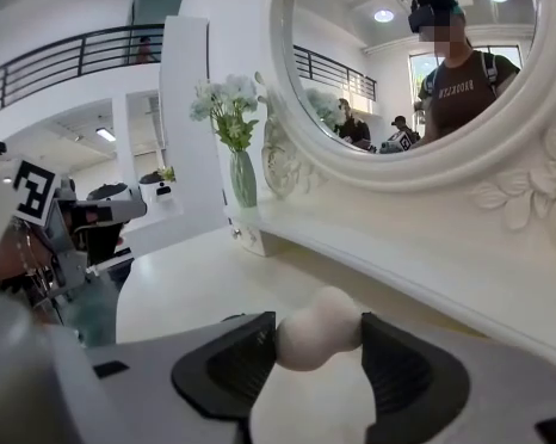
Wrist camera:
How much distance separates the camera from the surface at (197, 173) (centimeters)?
around 96.9 cm
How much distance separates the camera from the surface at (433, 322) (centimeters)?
around 14.4 cm
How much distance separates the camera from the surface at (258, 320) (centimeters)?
around 9.6 cm
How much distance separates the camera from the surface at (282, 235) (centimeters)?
around 26.1 cm
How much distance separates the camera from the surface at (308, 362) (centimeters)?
around 8.9 cm
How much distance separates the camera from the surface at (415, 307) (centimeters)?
around 17.3 cm
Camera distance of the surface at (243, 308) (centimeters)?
around 24.6 cm
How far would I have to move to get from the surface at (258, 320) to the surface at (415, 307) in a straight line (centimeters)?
around 20.8 cm
